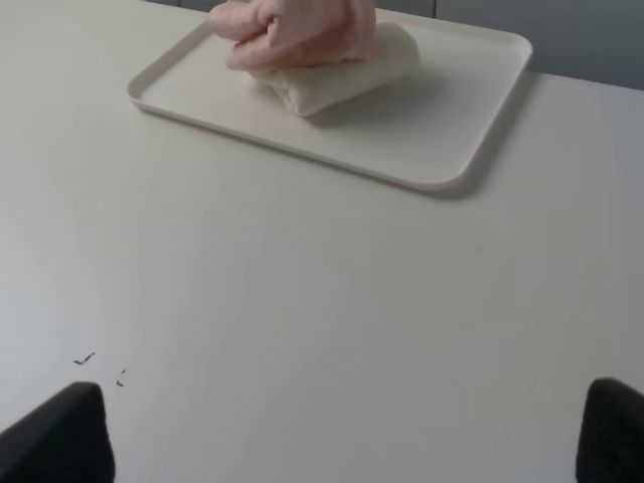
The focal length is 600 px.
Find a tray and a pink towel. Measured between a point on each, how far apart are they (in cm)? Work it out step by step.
Tray: at (415, 133), depth ~ 57.8 cm
Pink towel: at (278, 34), depth ~ 49.6 cm
Gap in the image plane ~ 14.0 cm
Depth gap = 57.8 - 49.6 = 8.2 cm
Total distance = sqrt(gap in the image plane**2 + depth gap**2) = sqrt(14.0**2 + 8.2**2) = 16.2 cm
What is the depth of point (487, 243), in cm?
47.8
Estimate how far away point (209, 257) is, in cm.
48.9
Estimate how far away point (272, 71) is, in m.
0.57
